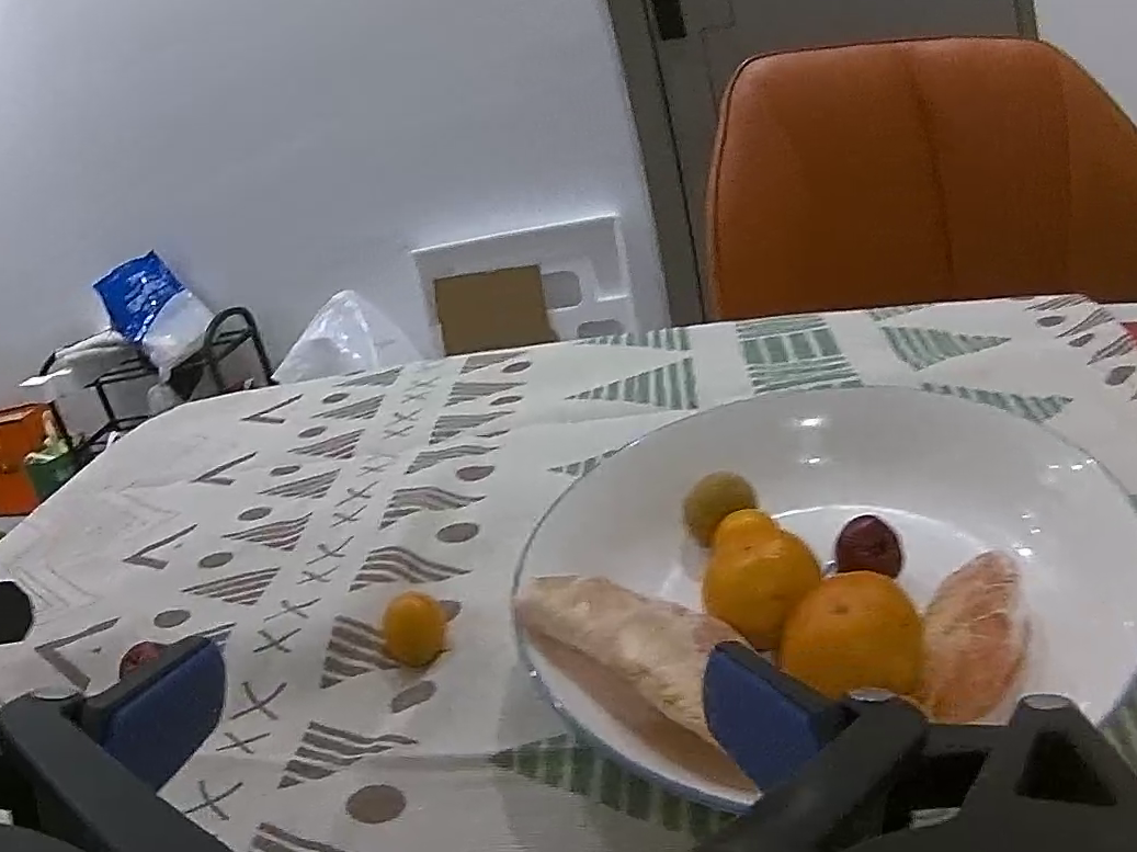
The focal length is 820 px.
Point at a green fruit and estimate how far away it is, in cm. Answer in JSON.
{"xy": [720, 491], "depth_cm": 28.9}
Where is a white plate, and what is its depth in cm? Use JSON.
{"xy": [964, 476], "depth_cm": 26.2}
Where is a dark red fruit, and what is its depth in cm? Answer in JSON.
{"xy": [866, 546], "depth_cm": 24.4}
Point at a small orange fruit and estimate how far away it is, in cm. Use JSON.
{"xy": [854, 635], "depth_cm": 19.6}
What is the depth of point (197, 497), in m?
0.467
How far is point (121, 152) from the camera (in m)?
1.882
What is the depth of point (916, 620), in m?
0.197
